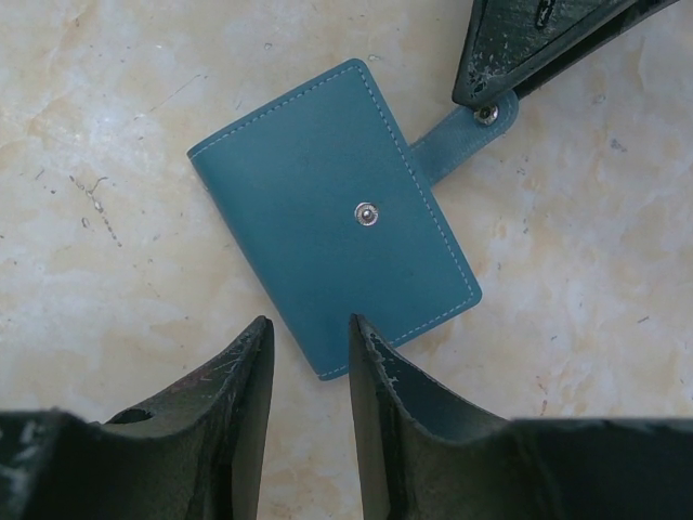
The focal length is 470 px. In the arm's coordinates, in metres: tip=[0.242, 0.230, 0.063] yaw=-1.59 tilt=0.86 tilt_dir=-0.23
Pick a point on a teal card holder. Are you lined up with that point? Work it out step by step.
Teal card holder: at (317, 181)
Spot straight below the gripper: (291, 313)
Offset right in the picture ≈ 0.008 m
Offset up in the picture ≈ 0.049 m
Picture right, in the arm's axes = (cos(yaw), sin(yaw)) = (cos(-1.59), sin(-1.59)) = (-0.019, -1.000)
Picture up, in the arm's axes = (-sin(yaw), cos(yaw)) = (1.000, -0.019)
Move = offset right × picture right + offset up × picture up = 0.008 × (-0.019, -1.000) + 0.049 × (1.000, -0.019) = (0.049, -0.009) m
Target = tip + move = (0.242, 0.230) + (0.049, -0.009) = (0.291, 0.221) m
Length of the move = √(0.049² + (-0.009)²) = 0.050 m
Lined up (within 0.02 m)? 0.050 ≥ 0.02, so no
